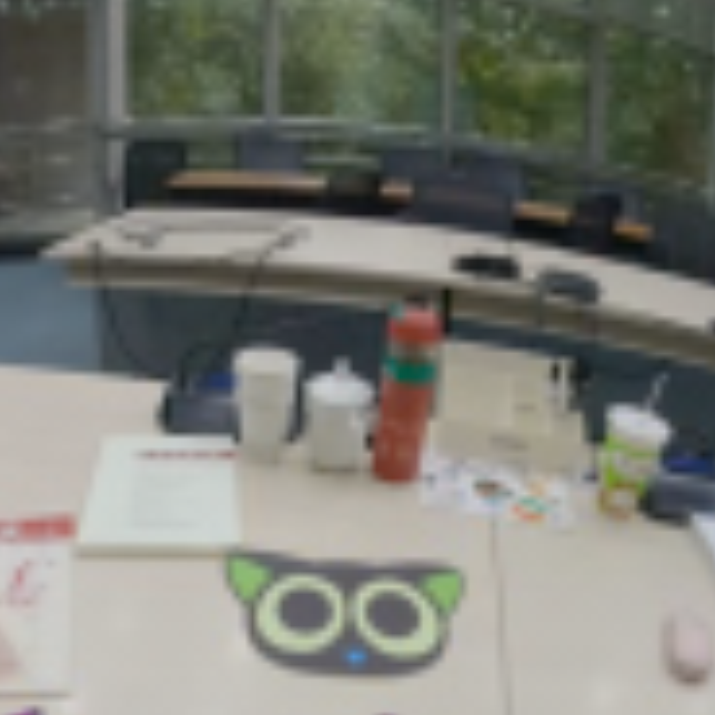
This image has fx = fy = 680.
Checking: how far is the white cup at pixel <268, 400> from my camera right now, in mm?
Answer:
about 856 mm
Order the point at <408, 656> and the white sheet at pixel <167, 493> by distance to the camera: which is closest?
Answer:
the point at <408, 656>
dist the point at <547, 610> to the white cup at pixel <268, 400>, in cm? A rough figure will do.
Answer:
about 42 cm
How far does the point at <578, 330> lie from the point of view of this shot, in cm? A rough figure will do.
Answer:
about 194 cm
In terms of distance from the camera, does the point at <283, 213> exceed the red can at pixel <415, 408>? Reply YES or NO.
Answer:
YES
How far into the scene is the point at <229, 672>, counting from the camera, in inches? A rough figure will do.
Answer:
about 21 in
